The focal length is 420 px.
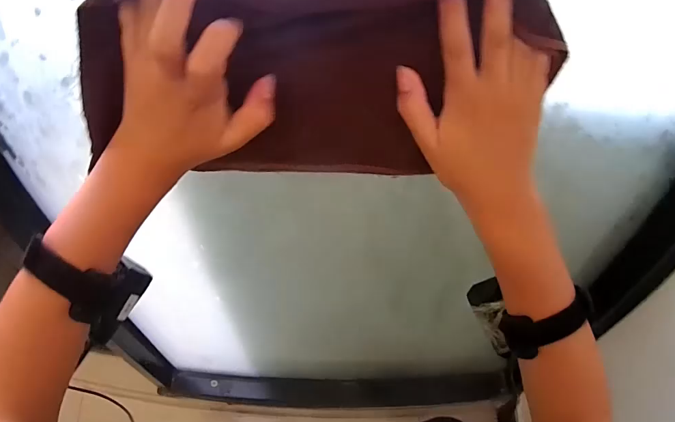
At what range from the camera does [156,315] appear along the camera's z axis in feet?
2.31

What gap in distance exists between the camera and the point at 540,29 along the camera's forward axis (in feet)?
0.67

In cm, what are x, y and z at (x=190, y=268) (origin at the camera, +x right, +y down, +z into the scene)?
(-23.2, 9.2, 63.2)

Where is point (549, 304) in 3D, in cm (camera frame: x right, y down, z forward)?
(15.5, 6.7, 27.1)

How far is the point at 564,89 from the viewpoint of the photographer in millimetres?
266

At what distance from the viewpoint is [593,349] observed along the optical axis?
272 mm

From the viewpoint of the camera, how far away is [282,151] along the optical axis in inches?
11.41

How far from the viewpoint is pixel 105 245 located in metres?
0.23

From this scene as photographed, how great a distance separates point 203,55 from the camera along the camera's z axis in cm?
18.7

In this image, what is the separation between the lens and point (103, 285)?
9.95 inches

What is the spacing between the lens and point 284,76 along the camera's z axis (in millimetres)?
247

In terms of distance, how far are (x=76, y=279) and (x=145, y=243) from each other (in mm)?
435

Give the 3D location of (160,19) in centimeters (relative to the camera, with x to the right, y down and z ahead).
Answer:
(-8.3, -9.1, 17.1)
